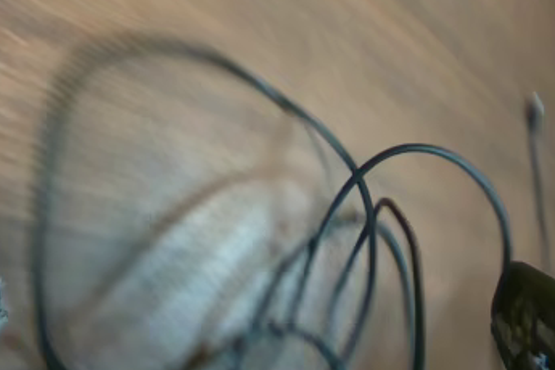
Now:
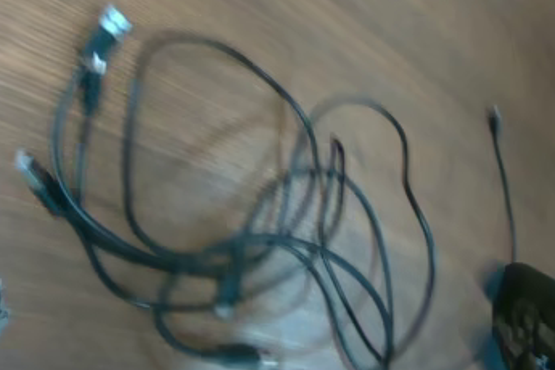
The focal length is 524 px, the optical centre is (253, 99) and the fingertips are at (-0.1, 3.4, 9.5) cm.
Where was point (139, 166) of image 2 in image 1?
[65, 264]
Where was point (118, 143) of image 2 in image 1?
[21, 233]
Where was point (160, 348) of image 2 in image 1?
out of view
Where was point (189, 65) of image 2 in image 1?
[152, 82]
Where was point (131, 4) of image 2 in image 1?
out of view
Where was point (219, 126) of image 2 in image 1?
[202, 176]
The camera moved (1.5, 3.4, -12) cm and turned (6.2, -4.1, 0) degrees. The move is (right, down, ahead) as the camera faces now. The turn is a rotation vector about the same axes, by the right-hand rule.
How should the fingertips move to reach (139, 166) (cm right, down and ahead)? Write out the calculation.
Match in image 1: (65, 264)
Lens distortion: small
Corrected for the turn = (65, 264) rotated by (-6.2, 4.1, 0) degrees = (100, 324)
Disparity in y = 324 - 166 = 158 px
Pixels from centre = 324 - 99 = 225 px
Depth = (focal length * move down - pixels from centre * move ahead) / disparity = (524 * 3.4 - 225 * (-12)) / 158 = (1781.6 - (-2700)) / 158 = 4481.6 / 158 = 28.4 cm
Right of the camera = (x - centre x) * depth / focal length = (139 - 253) * 28.4 / 524 = -6.2 cm
Down from the camera = (y - centre y) * depth / focal length = (166 - 99) * 28.4 / 524 = 3.6 cm
From the fingertips = (right, down, depth) - fingertips = (-6.2, 3.6, 28.4) - (-0.1, 3.4, 9.5) = (-6.1, 0.2, 18.9) cm
Would closing now pinch that exact spot? no
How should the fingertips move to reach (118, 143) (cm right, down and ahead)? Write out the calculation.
Match in image 1: (21, 233)
Lens distortion: small
Corrected for the turn = (21, 233) rotated by (-6.2, 4.1, 0) degrees = (58, 291)
Disparity in y = 291 - 143 = 148 px
Pixels from centre = 291 - 99 = 192 px
Depth = (focal length * move down - pixels from centre * move ahead) / disparity = (524 * 3.4 - 192 * (-12)) / 148 = (1781.6 - (-2304)) / 148 = 4085.6 / 148 = 27.6 cm
Right of the camera = (x - centre x) * depth / focal length = (118 - 253) * 27.6 / 524 = -7.1 cm
Down from the camera = (y - centre y) * depth / focal length = (143 - 99) * 27.6 / 524 = 2.3 cm
From the fingertips = (right, down, depth) - fingertips = (-7.1, 2.3, 27.6) - (-0.1, 3.4, 9.5) = (-7.0, -1.1, 18.1) cm
Would closing now pinch that exact spot? no
